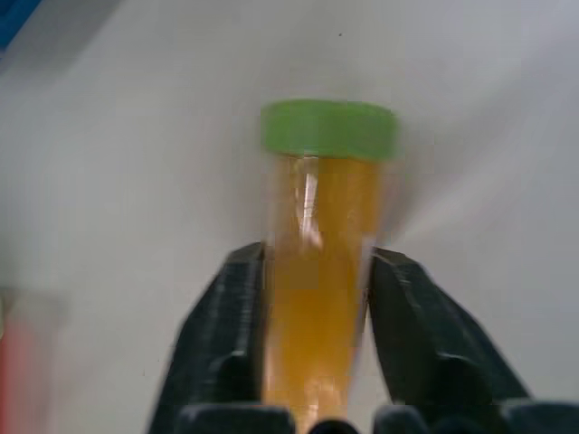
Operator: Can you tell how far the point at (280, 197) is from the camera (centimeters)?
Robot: ~9 centimeters
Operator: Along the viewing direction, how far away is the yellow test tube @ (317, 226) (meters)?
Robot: ~0.09 meters
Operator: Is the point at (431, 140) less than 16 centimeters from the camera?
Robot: Yes
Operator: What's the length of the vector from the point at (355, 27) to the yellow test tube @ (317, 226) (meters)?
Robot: ~0.06 meters
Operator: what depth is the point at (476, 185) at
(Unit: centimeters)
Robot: ~11 centimeters
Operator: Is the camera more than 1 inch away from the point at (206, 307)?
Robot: Yes
